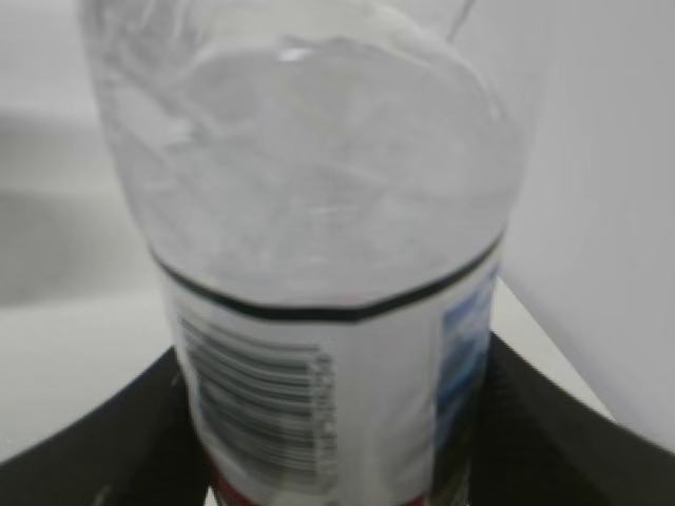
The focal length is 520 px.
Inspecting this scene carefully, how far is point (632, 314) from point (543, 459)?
0.258 metres

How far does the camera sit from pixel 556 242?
322 millimetres

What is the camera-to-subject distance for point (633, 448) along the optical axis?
0.068 metres

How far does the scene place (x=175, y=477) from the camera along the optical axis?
0.079 m

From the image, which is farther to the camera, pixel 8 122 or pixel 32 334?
pixel 8 122

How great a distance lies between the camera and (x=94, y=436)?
7.1 cm

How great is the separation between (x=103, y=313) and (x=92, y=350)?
19 mm

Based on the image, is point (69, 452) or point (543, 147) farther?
point (543, 147)

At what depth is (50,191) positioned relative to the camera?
269 mm

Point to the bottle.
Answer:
(327,263)

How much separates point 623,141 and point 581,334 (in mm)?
115

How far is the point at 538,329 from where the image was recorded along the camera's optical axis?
316 millimetres

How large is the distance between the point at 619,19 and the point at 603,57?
0.066 ft

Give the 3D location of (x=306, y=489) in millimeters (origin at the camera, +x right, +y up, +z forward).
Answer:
(-5, -34, 70)

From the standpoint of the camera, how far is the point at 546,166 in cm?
32.5

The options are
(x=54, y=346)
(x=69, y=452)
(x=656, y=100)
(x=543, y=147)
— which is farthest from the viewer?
(x=543, y=147)

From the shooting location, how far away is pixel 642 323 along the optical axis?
0.282m

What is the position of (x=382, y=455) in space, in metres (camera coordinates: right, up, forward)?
(0.006, -0.030, 0.070)
